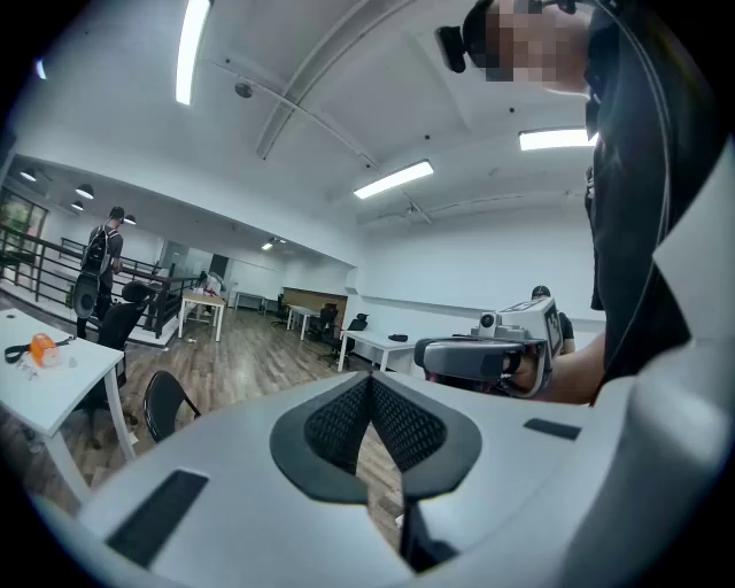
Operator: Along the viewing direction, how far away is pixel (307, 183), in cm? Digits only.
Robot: 306.0
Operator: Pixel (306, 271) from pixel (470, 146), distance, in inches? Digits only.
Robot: 239.7
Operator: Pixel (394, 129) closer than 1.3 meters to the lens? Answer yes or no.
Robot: no
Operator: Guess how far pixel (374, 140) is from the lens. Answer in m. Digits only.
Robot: 1.946
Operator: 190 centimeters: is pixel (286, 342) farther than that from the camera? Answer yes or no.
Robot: yes
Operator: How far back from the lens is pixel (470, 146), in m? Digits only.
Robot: 1.537
